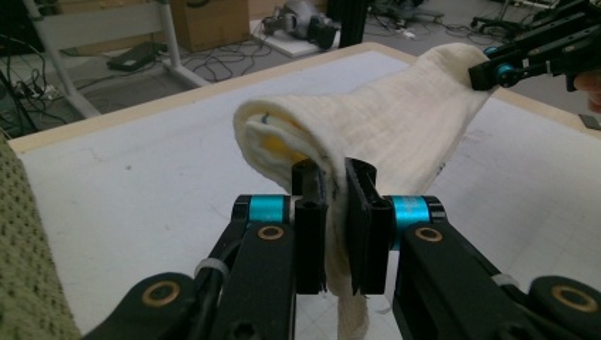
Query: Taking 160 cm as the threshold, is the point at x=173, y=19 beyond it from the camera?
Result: yep
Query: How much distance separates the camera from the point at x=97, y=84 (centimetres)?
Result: 184.7
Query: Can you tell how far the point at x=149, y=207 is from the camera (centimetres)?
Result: 28.6
